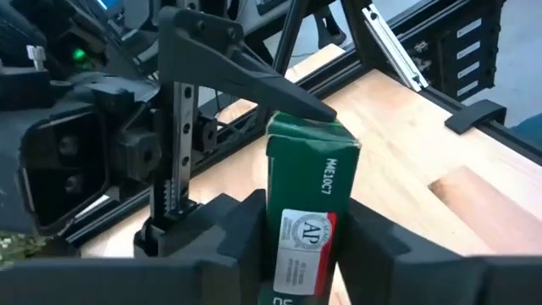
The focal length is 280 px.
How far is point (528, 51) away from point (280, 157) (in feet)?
5.518

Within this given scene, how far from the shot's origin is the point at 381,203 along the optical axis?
310 mm

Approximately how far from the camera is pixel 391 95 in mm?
422

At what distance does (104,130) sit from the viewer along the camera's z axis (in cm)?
13.4

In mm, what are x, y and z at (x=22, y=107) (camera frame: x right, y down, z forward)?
(-98, -19, 106)

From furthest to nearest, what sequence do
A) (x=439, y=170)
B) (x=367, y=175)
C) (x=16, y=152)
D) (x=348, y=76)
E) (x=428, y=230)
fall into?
1. (x=348, y=76)
2. (x=367, y=175)
3. (x=439, y=170)
4. (x=428, y=230)
5. (x=16, y=152)

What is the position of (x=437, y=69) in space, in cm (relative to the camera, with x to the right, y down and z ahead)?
(31.1, -16.1, 51.5)

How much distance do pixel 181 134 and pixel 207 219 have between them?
0.174ft

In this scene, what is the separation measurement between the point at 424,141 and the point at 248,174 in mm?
261

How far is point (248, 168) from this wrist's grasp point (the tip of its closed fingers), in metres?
0.359

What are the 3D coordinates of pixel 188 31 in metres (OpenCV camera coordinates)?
(-0.038, -0.055, 0.121)

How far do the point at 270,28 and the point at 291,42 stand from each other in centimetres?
41.1

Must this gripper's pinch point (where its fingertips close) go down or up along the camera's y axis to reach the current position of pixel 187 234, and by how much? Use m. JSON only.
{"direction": "down", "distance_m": 0.025}

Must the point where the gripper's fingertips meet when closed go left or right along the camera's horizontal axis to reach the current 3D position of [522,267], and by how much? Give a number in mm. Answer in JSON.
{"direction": "right", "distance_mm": 22}

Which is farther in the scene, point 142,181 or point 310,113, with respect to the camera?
point 142,181

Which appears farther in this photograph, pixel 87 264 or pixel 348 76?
pixel 348 76

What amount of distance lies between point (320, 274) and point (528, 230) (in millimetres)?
249

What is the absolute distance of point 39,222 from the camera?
0.110m

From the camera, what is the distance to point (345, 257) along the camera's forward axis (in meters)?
0.087

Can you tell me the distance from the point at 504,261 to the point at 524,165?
0.317m

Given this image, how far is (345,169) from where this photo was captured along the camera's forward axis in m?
0.077

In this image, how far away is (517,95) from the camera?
108.6cm

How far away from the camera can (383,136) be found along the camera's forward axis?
1.228 ft

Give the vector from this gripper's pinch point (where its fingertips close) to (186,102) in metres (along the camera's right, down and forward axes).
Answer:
(-0.058, -0.048, 0.041)

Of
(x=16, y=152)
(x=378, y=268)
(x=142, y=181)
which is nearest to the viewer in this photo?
(x=378, y=268)

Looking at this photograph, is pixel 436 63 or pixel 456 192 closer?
pixel 456 192

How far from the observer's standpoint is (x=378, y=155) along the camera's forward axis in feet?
1.171
